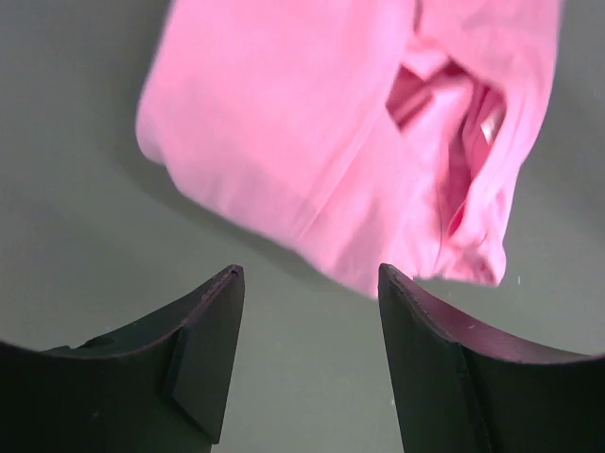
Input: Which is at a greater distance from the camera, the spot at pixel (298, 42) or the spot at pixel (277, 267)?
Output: spot at pixel (277, 267)
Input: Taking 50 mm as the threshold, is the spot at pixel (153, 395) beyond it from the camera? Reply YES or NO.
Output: YES.
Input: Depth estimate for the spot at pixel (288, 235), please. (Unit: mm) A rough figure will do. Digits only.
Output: 222
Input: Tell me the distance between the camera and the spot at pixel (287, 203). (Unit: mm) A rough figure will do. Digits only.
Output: 218
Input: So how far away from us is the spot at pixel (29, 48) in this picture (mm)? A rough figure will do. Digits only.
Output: 215
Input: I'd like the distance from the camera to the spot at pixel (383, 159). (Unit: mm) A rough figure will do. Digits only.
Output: 227
